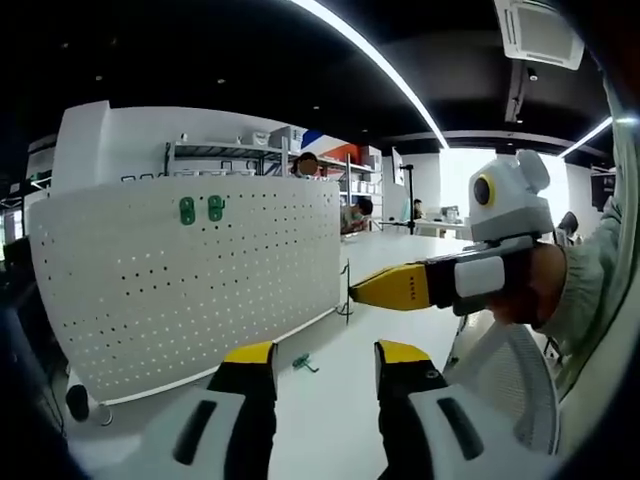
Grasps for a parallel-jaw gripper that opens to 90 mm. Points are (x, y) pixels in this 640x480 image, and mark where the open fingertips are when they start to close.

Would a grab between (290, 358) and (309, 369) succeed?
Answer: Yes

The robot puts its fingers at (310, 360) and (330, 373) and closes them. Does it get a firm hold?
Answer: No

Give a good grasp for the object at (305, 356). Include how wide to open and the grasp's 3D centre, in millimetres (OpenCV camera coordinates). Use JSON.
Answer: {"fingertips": [[292, 357], [310, 368]], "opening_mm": 52, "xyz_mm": [-45, 240, 383]}

